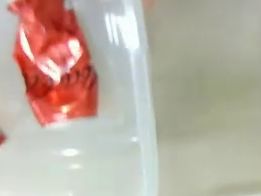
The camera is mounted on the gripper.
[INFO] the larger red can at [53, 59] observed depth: 11.3 in
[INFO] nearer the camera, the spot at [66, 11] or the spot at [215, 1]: the spot at [66, 11]
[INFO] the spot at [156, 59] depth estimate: 15.9 in
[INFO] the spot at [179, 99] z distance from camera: 16.0 in
